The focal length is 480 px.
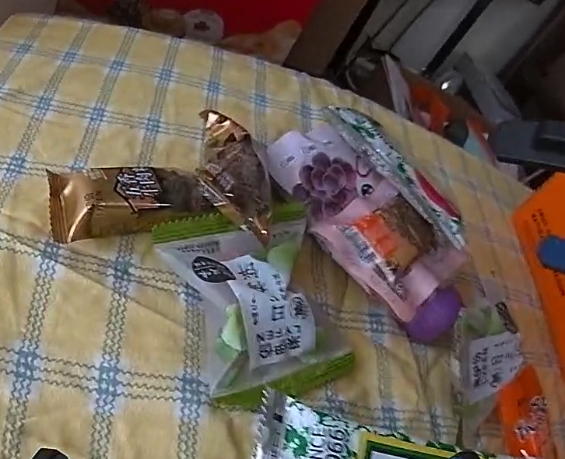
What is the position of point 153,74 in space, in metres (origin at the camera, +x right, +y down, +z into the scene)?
(-0.072, -0.093, 0.264)

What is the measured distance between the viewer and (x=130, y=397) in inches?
5.84

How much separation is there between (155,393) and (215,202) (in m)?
0.074

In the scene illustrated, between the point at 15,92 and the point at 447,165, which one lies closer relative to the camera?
the point at 15,92

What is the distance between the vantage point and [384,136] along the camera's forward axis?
0.666 ft

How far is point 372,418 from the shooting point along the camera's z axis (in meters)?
0.184

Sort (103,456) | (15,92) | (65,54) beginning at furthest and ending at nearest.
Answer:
(65,54), (15,92), (103,456)

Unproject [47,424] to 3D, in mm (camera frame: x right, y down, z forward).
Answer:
(-76, 60, 132)

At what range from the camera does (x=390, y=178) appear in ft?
0.613

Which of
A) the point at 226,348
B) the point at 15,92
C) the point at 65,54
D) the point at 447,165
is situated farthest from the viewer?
the point at 447,165

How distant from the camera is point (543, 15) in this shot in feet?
3.165

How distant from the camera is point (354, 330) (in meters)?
0.211

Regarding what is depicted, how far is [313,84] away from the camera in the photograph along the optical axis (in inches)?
12.68

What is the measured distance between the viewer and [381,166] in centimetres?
18.6

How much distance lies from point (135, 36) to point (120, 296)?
190mm

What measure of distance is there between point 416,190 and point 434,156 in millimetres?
167

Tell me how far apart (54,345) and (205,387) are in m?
0.056

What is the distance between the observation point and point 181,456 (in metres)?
0.143

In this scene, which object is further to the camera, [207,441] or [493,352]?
[493,352]

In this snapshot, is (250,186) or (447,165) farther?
(447,165)

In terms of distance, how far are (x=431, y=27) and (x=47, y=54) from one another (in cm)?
95.7

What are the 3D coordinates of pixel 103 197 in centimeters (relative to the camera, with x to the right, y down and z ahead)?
(-6.6, -1.4, 17.2)

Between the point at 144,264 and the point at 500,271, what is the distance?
0.231 meters
